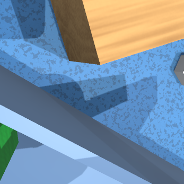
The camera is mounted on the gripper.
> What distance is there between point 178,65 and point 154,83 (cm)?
1.9 centimeters
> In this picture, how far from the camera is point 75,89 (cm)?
14.4 centimeters
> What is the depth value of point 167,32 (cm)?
8.7 centimeters
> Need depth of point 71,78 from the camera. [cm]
14.2 centimeters
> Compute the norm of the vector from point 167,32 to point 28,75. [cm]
7.9 centimeters
